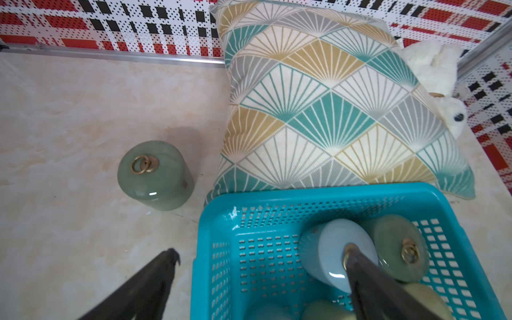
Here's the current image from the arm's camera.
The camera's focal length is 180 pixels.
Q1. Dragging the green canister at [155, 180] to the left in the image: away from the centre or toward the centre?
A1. away from the centre

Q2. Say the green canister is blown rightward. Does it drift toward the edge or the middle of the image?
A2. the middle

